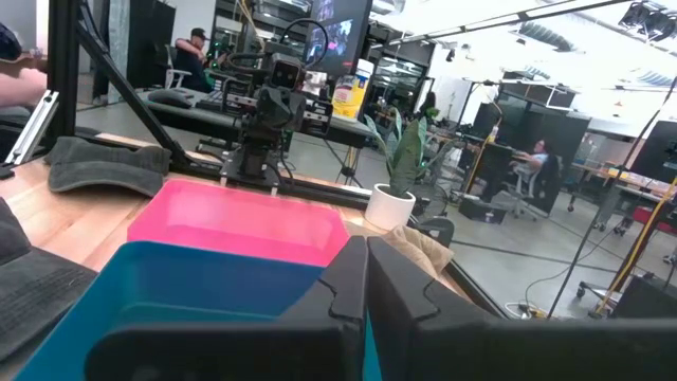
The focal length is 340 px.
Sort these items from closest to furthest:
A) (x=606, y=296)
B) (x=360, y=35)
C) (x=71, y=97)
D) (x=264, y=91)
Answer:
(x=264, y=91), (x=71, y=97), (x=360, y=35), (x=606, y=296)

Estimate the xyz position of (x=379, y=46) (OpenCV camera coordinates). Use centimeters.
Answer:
(63.3, -214.4, 496.1)

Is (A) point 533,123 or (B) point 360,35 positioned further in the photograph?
(A) point 533,123

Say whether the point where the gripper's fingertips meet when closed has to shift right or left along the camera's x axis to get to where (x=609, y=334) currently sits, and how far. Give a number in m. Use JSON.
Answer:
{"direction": "right", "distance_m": 0.018}

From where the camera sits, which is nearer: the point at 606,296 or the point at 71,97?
the point at 71,97

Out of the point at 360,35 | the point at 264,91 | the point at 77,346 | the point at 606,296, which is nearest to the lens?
the point at 77,346

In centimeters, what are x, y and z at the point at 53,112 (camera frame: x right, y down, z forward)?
(-50.7, -14.5, 60.9)

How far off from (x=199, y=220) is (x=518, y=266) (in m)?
3.33

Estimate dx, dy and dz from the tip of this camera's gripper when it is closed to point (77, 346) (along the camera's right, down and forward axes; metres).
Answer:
(-0.200, 0.094, 0.140)

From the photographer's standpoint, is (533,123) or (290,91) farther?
(533,123)

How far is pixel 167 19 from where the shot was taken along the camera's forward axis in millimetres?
5134

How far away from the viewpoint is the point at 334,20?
1.17m

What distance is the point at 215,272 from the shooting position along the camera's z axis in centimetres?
34.2

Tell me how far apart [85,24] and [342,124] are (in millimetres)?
682

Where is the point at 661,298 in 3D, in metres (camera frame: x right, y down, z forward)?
(1.755, 0.566, 1.828)

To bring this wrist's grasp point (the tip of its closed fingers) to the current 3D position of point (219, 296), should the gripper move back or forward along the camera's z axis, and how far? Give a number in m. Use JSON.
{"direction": "forward", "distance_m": 0.243}

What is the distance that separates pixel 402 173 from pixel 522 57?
4877 mm

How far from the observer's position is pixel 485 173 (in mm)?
4208

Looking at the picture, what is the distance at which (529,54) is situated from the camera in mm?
4531

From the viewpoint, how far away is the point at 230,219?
1.761 ft

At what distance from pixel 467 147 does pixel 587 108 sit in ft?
5.83

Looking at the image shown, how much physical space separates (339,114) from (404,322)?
1.16m

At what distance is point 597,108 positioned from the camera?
4.45 meters

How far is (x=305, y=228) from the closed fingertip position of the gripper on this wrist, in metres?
0.47

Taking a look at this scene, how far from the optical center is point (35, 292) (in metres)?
0.28

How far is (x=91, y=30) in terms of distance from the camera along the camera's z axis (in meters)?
0.61

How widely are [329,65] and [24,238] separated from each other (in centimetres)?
101.2
